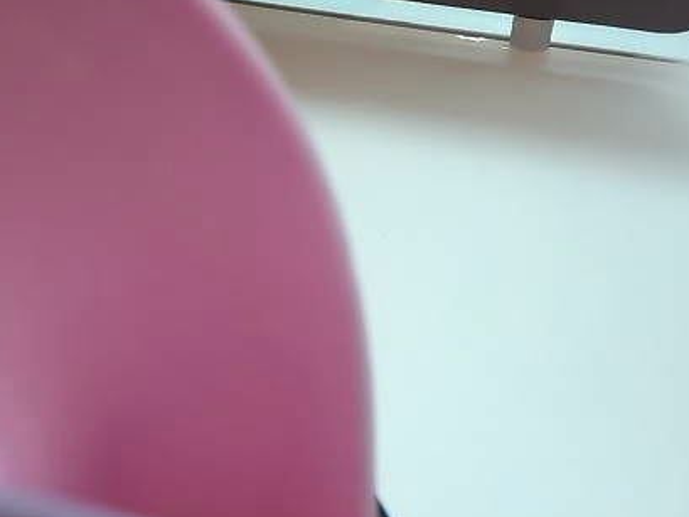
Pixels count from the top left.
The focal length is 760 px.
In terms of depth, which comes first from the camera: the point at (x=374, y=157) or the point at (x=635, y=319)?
The point at (x=635, y=319) is closer.
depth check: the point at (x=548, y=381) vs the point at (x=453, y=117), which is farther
Farther: the point at (x=453, y=117)
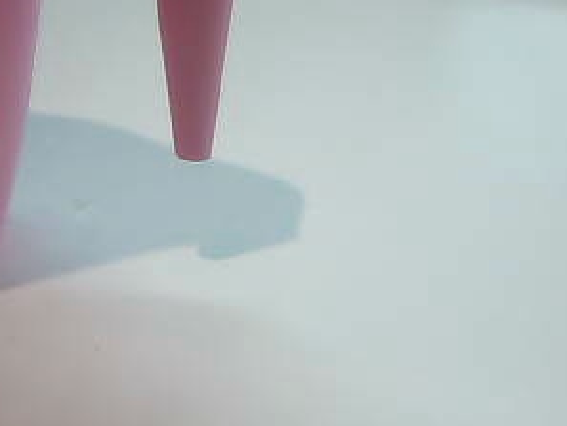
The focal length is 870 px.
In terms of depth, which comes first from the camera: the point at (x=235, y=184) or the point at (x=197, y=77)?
The point at (x=197, y=77) is closer.
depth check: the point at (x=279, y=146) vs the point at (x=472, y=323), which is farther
Farther: the point at (x=279, y=146)
